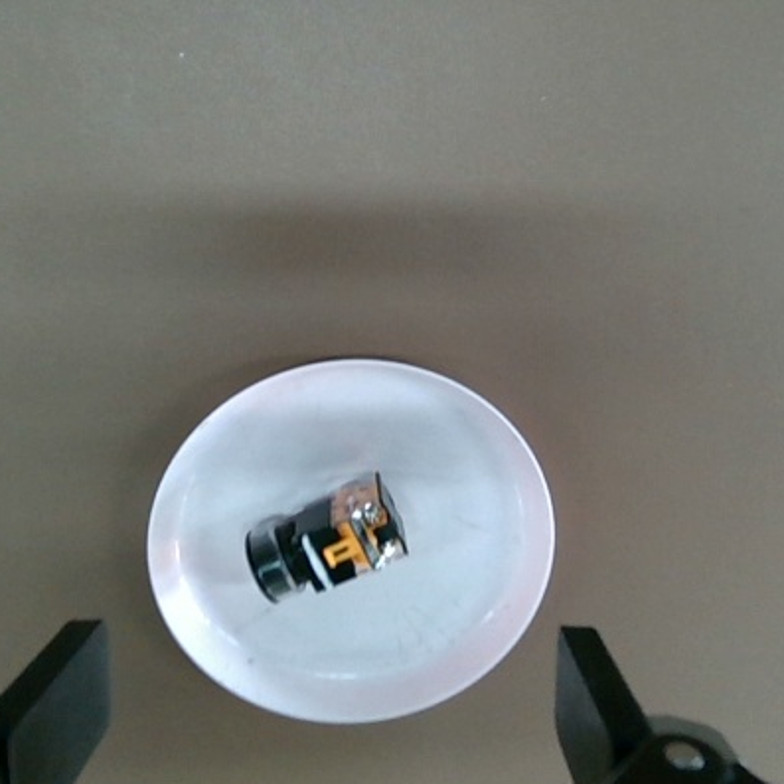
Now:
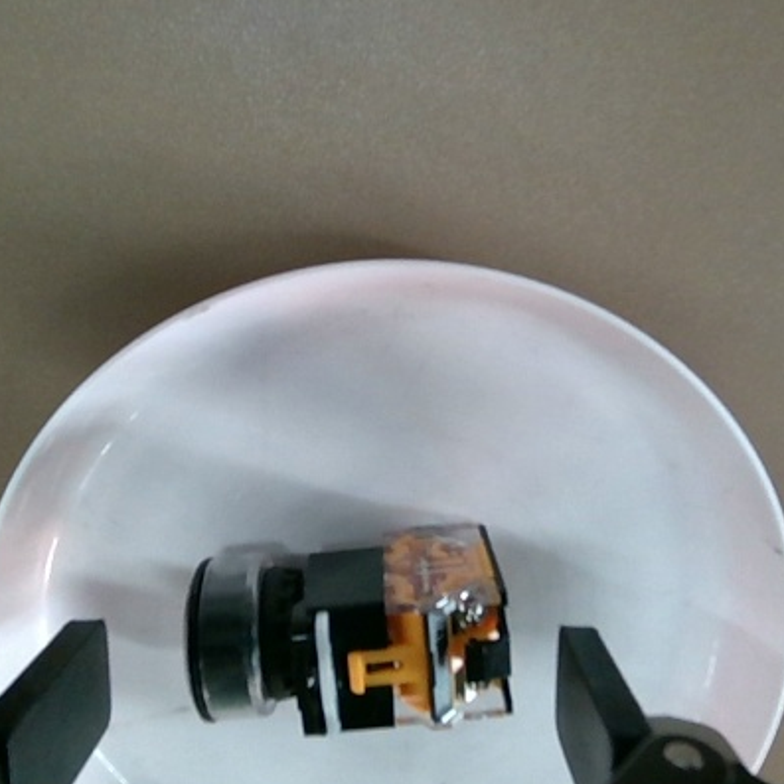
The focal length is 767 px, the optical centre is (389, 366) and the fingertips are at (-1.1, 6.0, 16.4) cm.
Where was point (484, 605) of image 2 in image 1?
[377, 510]
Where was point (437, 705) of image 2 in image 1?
[371, 560]
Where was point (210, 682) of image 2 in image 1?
[271, 587]
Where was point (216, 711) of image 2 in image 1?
[277, 598]
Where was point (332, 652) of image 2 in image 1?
[315, 552]
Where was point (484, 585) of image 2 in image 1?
[376, 502]
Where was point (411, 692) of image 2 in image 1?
[358, 558]
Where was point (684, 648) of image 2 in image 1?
[501, 499]
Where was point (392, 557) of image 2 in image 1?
[334, 501]
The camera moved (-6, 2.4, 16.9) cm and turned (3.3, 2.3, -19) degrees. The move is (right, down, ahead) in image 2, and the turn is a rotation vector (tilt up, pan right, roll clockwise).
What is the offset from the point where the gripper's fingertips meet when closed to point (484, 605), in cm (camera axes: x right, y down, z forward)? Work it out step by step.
Same point in image 1: (377, 510)
Lens distortion: small
Corrected for the turn = (377, 510) rotated by (-3.3, -2.3, 19) degrees = (292, 539)
Parallax in x = 292 − 484 = -192 px
Pixels from centre = 292 − 389 = -97 px
Depth = (focal length × move right − pixels from centre × move ahead) ÷ parallax = (767 × (-6) − (-97) × 16.9) ÷ (-192) = (-4602 − (-1639.3)) ÷ (-192) = -2962.7 ÷ (-192) = 15.4 cm
Right of the camera = (x − centre x) × depth ÷ focal length = (484 − 389) × 15.4 ÷ 767 = 1.9 cm
Down from the camera = (y − centre y) × depth ÷ focal length = (605 − 366) × 15.4 ÷ 767 = 4.8 cm
Offset = (right, down, depth) − fingertips = (1.9, 4.8, 15.4) − (-1.1, 6.0, 16.4) = (3.0, -1.2, -1.0) cm
Would closing now pinch that exact spot? maybe
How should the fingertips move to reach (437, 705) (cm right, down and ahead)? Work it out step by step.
Same point in image 1: (371, 560)
Lens distortion: small
Corrected for the turn = (371, 560) rotated by (-3.3, -2.3, 19) degrees = (269, 586)
Parallax in x = 269 − 437 = -168 px
Pixels from centre = 269 − 389 = -120 px
Depth = (focal length × move right − pixels from centre × move ahead) ÷ parallax = (767 × (-6) − (-120) × 16.9) ÷ (-168) = (-4602 − (-2028)) ÷ (-168) = -2574 ÷ (-168) = 15.3 cm
Right of the camera = (x − centre x) × depth ÷ focal length = (437 − 389) × 15.3 ÷ 767 = 1.0 cm
Down from the camera = (y − centre y) × depth ÷ focal length = (705 − 366) × 15.3 ÷ 767 = 6.8 cm
Offset = (right, down, depth) − fingertips = (1.0, 6.8, 15.3) − (-1.1, 6.0, 16.4) = (2.1, 0.8, -1.1) cm
Would closing now pinch that exact spot? maybe
